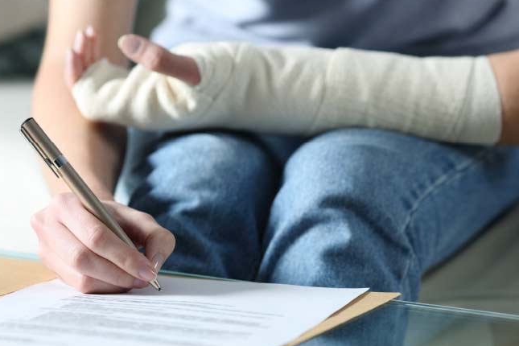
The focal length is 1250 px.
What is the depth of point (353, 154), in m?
0.879
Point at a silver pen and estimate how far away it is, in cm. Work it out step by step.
Location: (72, 179)
Edges: (23, 122), (160, 290)
Size in pixels = sqrt((160 - 23)^2 + (290 - 122)^2) = 217 px
True size ≈ 12.8 cm
Distance = focal length * true size / size in pixels = 1250 * 12.8 / 217 = 73.7 cm
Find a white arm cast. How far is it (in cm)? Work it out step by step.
Location: (301, 94)
Edges: (72, 88), (497, 97)
Size in pixels = sqrt((497 - 72)^2 + (97 - 88)^2) = 425 px
True size ≈ 31.6 cm
Distance = focal length * true size / size in pixels = 1250 * 31.6 / 425 = 92.9 cm
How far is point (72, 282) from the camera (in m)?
0.744
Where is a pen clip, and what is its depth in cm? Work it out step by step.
Location: (39, 150)
Edges: (21, 127), (59, 177)
Size in pixels = sqrt((59 - 21)^2 + (177 - 127)^2) = 63 px
True size ≈ 3.7 cm
Distance = focal length * true size / size in pixels = 1250 * 3.7 / 63 = 73.4 cm
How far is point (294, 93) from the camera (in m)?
0.921
